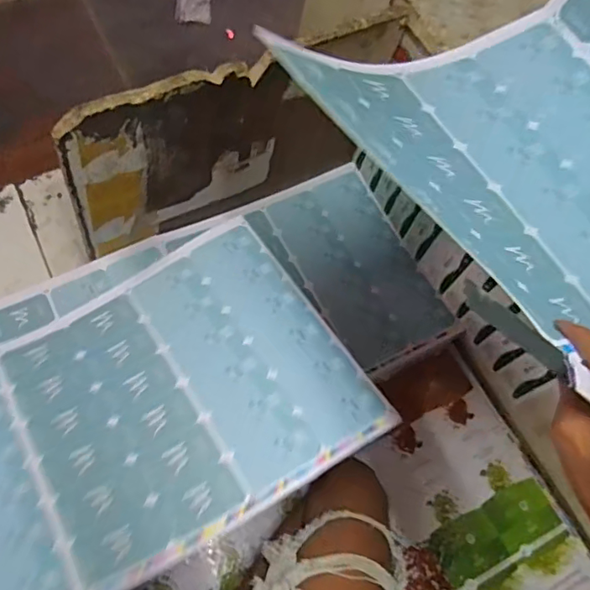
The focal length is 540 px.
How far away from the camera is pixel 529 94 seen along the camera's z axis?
2.052 feet

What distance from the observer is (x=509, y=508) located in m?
0.863

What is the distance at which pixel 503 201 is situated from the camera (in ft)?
1.744

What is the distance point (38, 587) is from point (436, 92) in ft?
2.135

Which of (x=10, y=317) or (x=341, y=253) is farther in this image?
(x=341, y=253)

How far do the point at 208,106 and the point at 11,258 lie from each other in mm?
567

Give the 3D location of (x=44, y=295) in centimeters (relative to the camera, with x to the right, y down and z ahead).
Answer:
(-40.2, 0.1, 81.0)

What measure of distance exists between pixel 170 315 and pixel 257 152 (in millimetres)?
304

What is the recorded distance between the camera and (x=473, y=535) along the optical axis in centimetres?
83.8

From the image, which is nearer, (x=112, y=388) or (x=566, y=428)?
(x=566, y=428)

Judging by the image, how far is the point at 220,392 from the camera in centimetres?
64.8

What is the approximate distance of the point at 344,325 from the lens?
904mm

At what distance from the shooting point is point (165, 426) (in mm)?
626

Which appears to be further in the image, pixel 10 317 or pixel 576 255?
pixel 10 317

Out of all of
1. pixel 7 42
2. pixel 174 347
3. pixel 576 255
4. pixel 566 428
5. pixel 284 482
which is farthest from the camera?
pixel 7 42

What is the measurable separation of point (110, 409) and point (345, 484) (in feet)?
1.128

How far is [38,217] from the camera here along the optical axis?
102.9 cm

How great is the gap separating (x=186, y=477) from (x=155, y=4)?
1.183m

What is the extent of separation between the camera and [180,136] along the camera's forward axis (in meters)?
0.717

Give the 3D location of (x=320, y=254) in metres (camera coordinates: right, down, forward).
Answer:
(0.037, -0.067, 0.940)

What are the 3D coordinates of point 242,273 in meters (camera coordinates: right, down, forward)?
(-0.077, -0.029, 0.741)

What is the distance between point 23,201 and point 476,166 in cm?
86.5

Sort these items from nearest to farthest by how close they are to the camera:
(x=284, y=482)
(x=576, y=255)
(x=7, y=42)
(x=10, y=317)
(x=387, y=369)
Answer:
(x=576, y=255)
(x=284, y=482)
(x=10, y=317)
(x=387, y=369)
(x=7, y=42)
